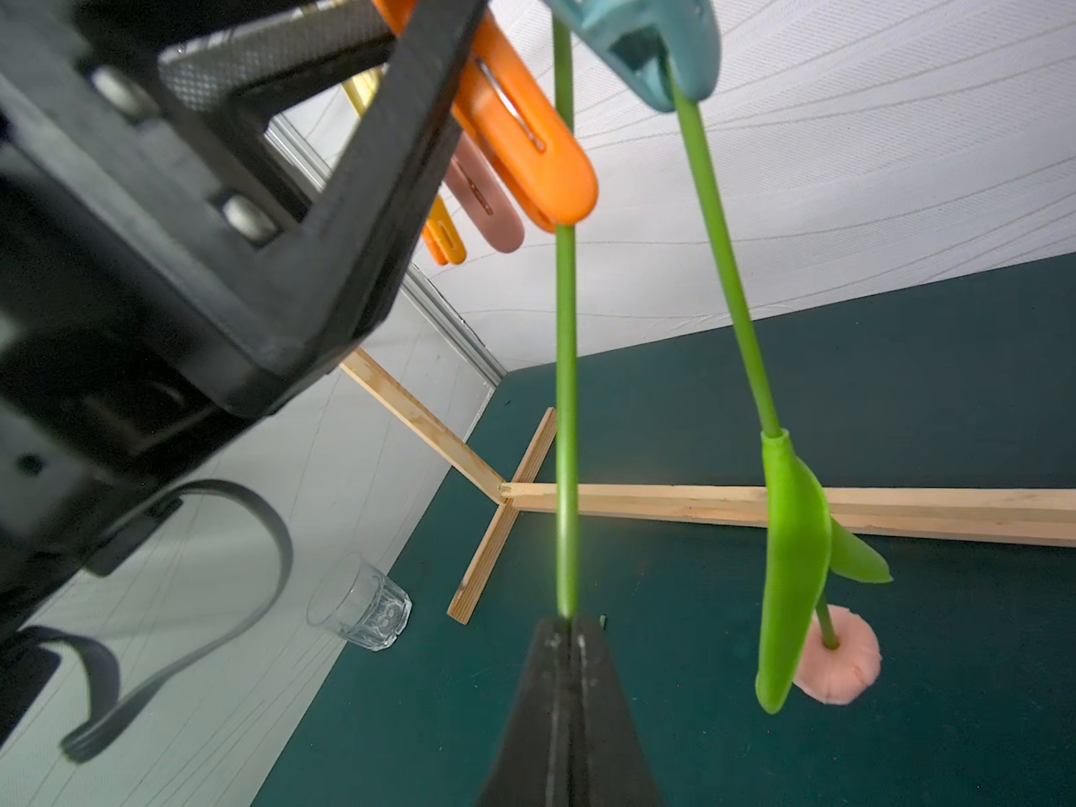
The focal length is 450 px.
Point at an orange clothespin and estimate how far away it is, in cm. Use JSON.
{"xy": [502, 110], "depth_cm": 9.7}
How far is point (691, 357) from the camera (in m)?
0.58
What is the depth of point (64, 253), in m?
0.07
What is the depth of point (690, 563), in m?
0.39
